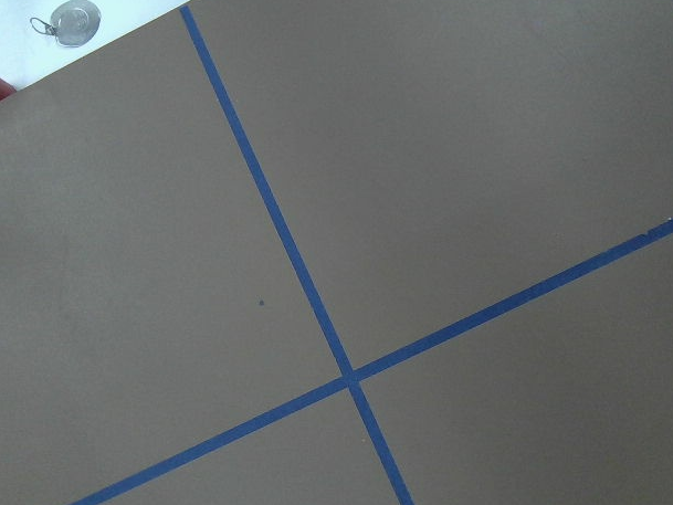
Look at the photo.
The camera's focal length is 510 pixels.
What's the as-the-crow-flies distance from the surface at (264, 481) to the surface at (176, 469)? about 78 mm
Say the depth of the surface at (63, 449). about 455 mm
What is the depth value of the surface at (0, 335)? about 481 mm
